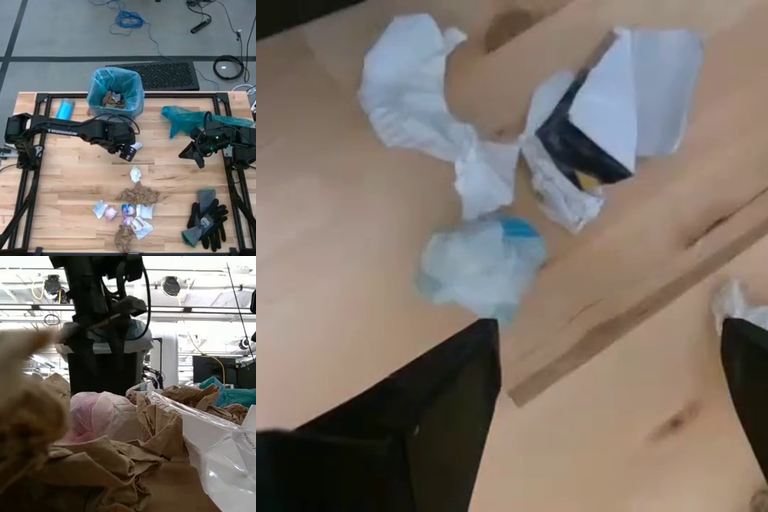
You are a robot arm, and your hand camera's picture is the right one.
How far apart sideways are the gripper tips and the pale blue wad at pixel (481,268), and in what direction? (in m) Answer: 0.044m left
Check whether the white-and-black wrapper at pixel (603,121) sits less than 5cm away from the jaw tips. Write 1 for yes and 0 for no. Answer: 0
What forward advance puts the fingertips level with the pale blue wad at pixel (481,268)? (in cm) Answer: 6.2cm
